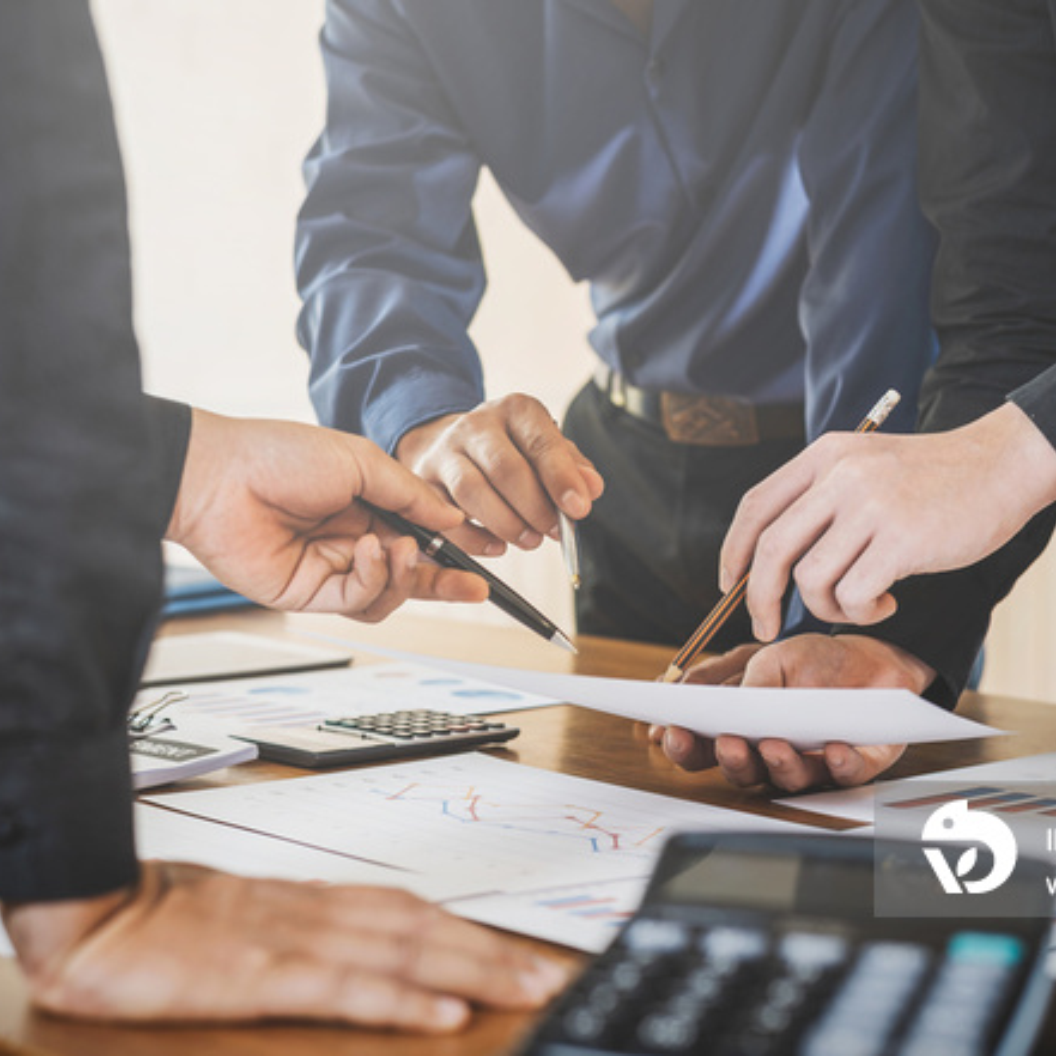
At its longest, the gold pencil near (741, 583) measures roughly 0.168 m.
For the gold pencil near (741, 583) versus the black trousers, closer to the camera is the gold pencil.
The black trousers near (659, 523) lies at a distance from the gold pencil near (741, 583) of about 0.414 m.
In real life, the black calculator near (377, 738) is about 0.121 m long.
